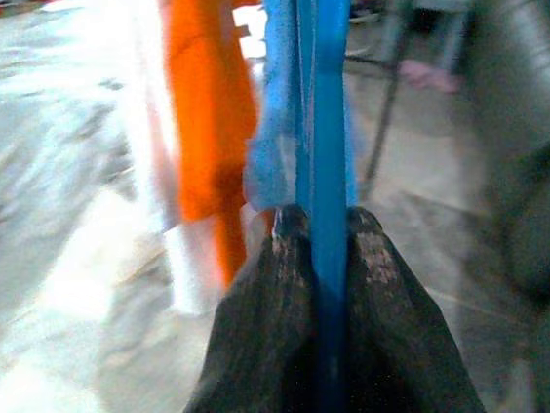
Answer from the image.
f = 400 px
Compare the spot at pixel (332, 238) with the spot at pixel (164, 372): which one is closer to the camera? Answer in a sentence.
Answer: The spot at pixel (332, 238) is closest.
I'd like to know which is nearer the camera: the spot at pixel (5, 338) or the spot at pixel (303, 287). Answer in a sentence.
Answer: I'd say the spot at pixel (303, 287).
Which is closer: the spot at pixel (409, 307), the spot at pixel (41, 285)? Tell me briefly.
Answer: the spot at pixel (409, 307)
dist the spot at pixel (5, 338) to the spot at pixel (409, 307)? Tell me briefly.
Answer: Looks like 1.029m.
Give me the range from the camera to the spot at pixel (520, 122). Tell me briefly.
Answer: 0.881m.
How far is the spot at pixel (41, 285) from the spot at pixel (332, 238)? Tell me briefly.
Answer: Just about 1.050m.
